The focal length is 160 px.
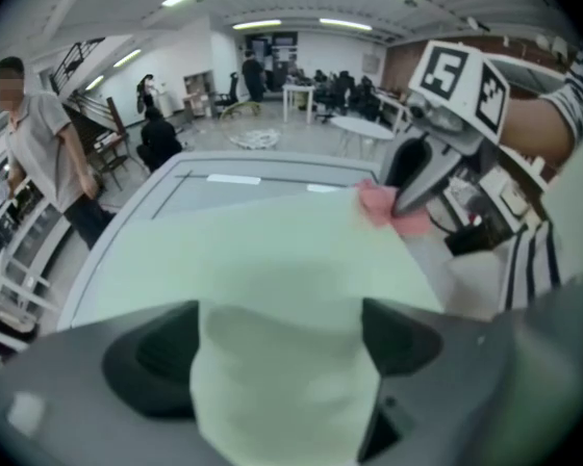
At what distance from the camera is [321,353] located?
81mm

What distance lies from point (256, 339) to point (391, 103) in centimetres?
423.4

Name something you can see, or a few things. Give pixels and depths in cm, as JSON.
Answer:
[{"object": "cloth", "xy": [390, 205], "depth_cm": 15.9}]

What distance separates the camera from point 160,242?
0.109 meters

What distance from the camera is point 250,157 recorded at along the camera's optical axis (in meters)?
0.350

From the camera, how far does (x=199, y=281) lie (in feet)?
0.322

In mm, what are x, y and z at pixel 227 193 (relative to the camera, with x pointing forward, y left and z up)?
(267, 117, 71)

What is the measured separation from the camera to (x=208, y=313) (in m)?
0.089

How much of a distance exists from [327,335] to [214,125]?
4.002 m

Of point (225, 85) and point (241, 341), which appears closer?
point (241, 341)

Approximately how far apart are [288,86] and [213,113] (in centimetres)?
204.4

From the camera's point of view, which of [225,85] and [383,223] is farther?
[225,85]

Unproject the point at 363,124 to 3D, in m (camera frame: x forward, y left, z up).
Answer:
(1.071, -0.608, 0.887)

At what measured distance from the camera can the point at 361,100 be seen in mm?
2863

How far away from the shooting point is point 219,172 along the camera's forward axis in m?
0.310

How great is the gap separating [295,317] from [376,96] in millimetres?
4739

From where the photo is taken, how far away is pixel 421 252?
8.39 inches

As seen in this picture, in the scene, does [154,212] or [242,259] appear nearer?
[242,259]
